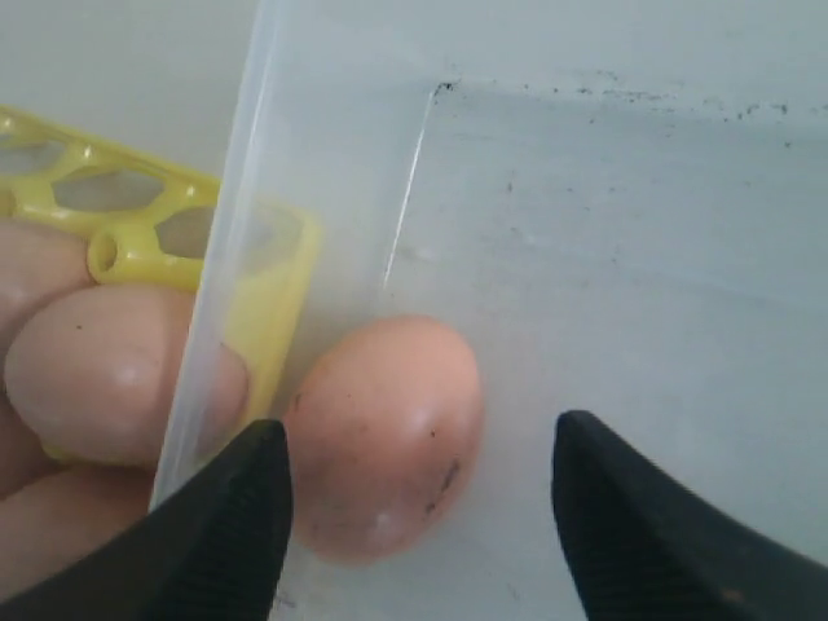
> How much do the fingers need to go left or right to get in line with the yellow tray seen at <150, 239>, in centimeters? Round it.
Left by 7 centimeters.
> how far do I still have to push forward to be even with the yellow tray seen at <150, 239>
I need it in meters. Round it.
Approximately 0.06 meters.
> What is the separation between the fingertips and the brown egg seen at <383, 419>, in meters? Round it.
Approximately 0.01 meters.
